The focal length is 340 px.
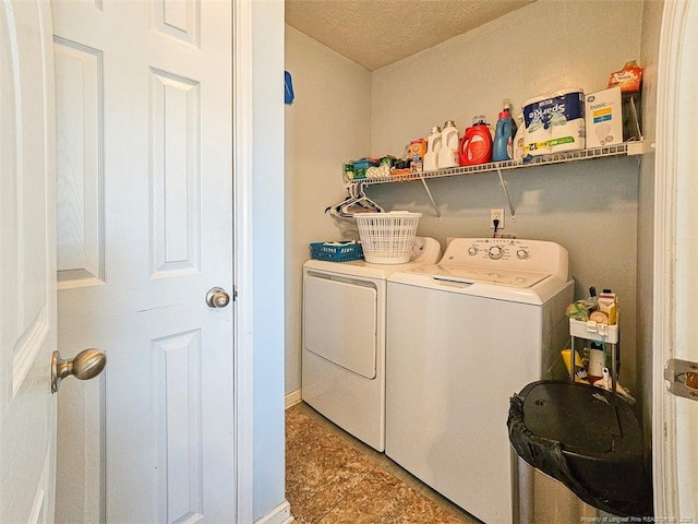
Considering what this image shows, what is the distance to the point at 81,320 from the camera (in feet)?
2.65

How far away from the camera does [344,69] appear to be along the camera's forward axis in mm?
2455

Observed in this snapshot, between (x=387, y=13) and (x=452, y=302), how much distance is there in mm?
1718

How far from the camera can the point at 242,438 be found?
3.77 ft

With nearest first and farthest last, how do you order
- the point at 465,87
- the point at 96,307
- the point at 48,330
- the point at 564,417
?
the point at 48,330 → the point at 96,307 → the point at 564,417 → the point at 465,87

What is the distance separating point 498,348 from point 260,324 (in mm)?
909

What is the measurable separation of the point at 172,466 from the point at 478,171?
185cm

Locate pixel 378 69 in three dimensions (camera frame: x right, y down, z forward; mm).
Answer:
(233, -1492, 2615)

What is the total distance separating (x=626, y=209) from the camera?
164 centimetres

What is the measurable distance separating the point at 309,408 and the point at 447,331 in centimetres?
124

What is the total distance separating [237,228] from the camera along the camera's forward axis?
1.11m

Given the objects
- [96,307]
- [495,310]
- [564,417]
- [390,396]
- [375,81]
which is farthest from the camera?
[375,81]

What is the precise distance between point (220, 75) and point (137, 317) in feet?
2.47

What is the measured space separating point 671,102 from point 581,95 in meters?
1.19

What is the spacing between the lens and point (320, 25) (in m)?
2.09

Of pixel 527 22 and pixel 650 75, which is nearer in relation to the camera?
pixel 650 75

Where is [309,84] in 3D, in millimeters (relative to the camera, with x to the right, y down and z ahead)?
(-265, -1181, 2248)

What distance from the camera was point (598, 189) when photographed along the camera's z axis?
67.5 inches

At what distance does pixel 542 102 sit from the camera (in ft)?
5.16

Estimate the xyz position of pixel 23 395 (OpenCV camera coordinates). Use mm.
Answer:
(-375, 154, 389)

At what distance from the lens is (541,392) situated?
3.72 feet

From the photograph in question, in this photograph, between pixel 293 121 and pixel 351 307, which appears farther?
pixel 293 121

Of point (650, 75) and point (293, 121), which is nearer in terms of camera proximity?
point (650, 75)
